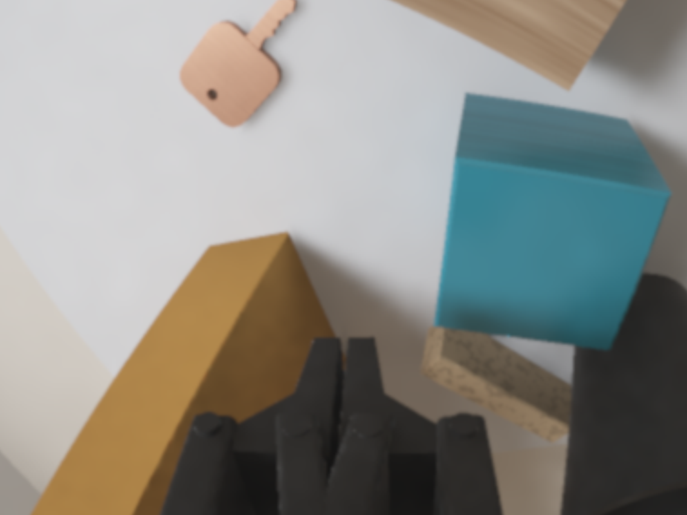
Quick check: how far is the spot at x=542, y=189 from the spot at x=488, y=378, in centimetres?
about 9 cm
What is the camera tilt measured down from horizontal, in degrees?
about 51 degrees
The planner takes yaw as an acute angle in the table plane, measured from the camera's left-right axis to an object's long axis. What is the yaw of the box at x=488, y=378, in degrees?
about 28 degrees
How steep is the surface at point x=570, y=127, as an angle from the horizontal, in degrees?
about 90 degrees
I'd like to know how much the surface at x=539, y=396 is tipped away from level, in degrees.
about 90 degrees
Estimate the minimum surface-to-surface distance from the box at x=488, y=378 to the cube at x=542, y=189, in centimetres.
about 3 cm
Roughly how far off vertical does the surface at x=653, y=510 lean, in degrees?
about 7 degrees
